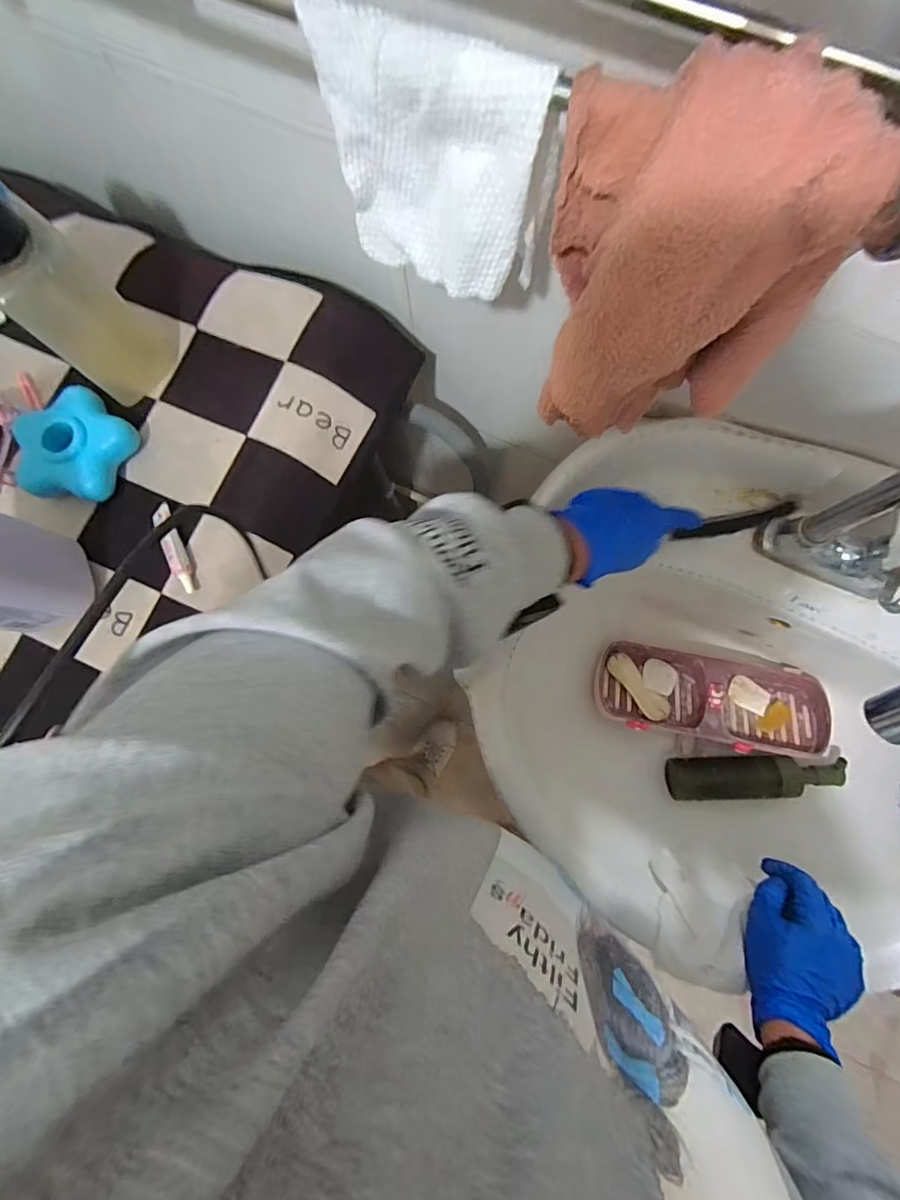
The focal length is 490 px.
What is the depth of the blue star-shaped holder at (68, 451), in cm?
43.8
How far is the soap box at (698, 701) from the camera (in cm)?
56.9
